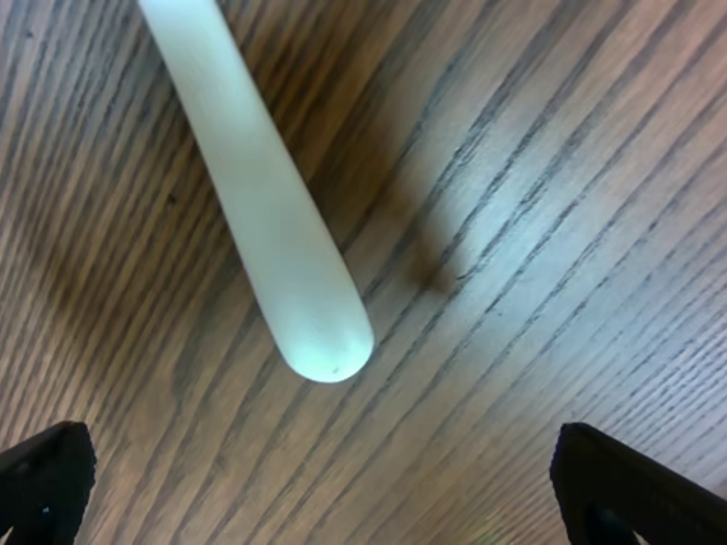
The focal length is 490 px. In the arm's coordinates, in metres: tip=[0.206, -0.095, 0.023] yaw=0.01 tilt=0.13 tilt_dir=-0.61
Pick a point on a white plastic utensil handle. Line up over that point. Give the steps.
White plastic utensil handle: pixel (305, 288)
Spot straight below the gripper: (303, 368)
Offset right in the picture: about 0.000 m
Offset up in the picture: about 0.023 m
Picture right, in the arm's axes = (cos(yaw), sin(yaw)) = (cos(0.01), sin(0.01)) = (1.000, 0.010)
Picture up, in the arm's axes = (-sin(yaw), cos(yaw)) = (-0.010, 1.000)
Move = offset right * picture right + offset up * picture up = 0.000 * (1.000, 0.010) + 0.023 * (-0.010, 1.000) = (0.000, 0.023) m
Goal = tip + move = (0.206, -0.095) + (0.000, 0.023) = (0.206, -0.072) m
Length of the move = sqrt(0.000^2 + 0.023^2) = 0.023 m
Lined up to begin with (within 0.02 m)? 0.023 >= 0.02, so no
